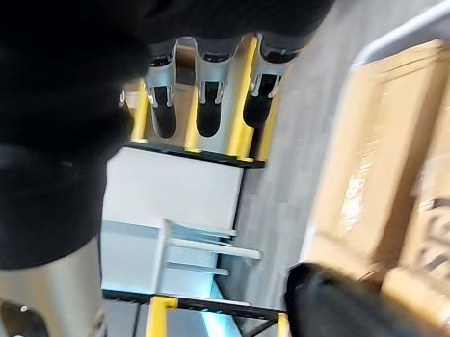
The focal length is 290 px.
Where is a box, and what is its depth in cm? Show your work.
Pixel: (363, 204)
Opposite edges: (351, 248), (404, 50)
Apparent size = sqrt((404 - 351)^2 + (248 - 50)^2) = 205 px
Actual size ≈ 25.1 cm
Distance from the camera = focal length * actual size / apparent size = 290 * 25.1 / 205 = 35.5 cm
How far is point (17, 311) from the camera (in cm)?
8.6
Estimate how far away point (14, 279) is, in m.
0.08
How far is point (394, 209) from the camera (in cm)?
32.7
